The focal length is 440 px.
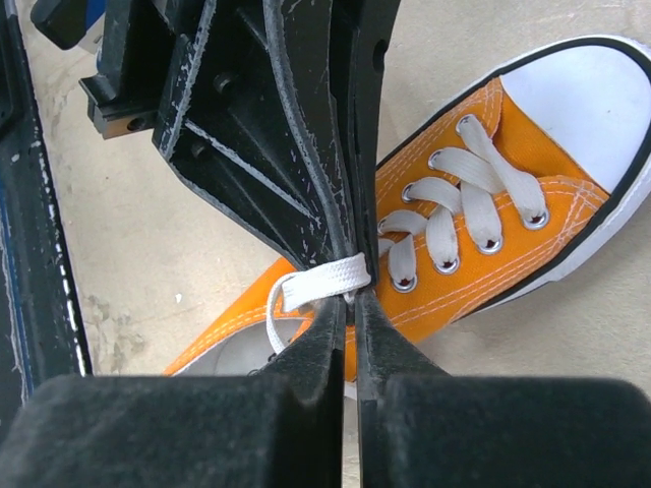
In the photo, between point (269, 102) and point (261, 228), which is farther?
point (261, 228)

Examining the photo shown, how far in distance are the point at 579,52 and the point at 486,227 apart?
71 mm

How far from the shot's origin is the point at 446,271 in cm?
15.5

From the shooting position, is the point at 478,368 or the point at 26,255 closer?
the point at 478,368

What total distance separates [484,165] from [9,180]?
0.436m

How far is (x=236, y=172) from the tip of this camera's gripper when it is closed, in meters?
0.057

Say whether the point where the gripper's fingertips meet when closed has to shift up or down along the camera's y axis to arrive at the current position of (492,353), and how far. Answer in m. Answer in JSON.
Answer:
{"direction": "down", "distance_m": 0.030}

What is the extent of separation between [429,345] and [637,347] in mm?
83

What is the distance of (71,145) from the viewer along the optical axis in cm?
38.5

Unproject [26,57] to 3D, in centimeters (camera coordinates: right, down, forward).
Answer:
(-29.0, -18.1, 44.9)

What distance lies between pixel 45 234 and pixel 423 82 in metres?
0.330

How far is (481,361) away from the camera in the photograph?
0.623ft

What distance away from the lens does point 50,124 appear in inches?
16.07

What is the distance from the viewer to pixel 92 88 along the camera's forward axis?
13.5 cm

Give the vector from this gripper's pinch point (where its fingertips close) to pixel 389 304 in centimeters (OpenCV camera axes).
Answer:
(1.5, 0.5, 1.2)

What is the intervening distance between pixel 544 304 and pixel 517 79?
92 mm

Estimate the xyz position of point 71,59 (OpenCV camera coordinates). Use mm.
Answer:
(-224, -163, 406)

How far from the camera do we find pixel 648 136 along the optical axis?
0.135 metres

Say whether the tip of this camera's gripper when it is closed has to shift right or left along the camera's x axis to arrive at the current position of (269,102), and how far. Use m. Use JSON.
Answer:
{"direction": "left", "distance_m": 0.025}

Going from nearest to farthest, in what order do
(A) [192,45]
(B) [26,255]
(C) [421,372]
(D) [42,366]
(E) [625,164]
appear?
(C) [421,372] < (A) [192,45] < (E) [625,164] < (D) [42,366] < (B) [26,255]

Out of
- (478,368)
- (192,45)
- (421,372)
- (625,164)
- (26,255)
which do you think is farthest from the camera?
(26,255)

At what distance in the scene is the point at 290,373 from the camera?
79 millimetres

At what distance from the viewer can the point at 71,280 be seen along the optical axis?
0.354 meters

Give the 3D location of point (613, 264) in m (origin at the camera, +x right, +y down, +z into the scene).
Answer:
(0.116, 0.008, 0.169)

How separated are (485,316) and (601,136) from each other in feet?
0.288

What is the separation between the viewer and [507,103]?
162mm
